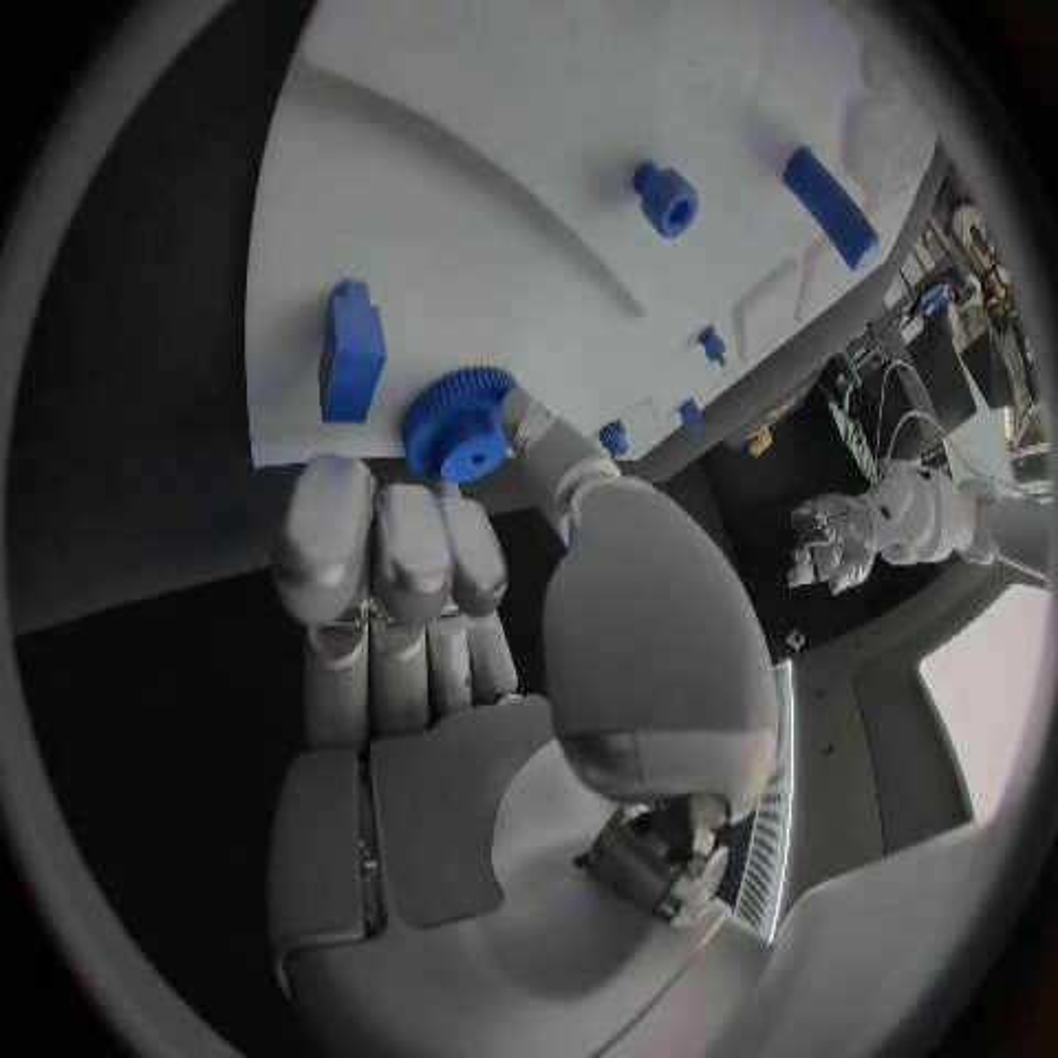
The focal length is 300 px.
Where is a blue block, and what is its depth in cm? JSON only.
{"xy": [351, 351], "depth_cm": 5.4}
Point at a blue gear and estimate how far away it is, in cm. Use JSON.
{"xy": [457, 426], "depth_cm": 12.0}
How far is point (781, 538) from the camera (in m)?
2.044
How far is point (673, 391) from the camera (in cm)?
22.5
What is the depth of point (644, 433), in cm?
29.5
